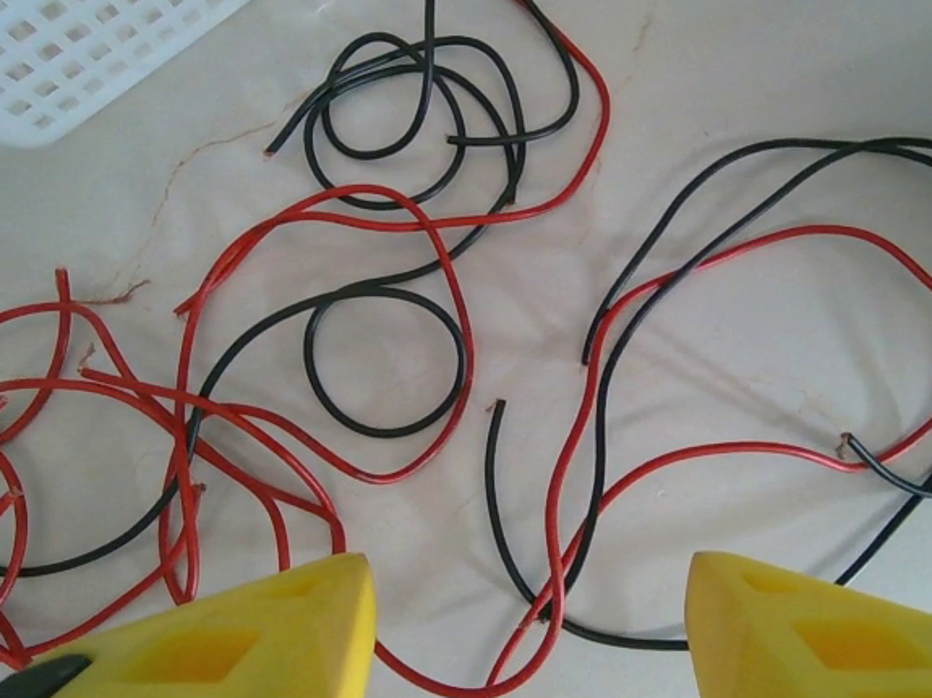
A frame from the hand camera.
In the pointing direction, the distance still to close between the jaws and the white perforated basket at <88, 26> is 14.8 cm.
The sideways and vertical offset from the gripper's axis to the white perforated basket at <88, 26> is 13.6 cm to the left and 7.7 cm up.
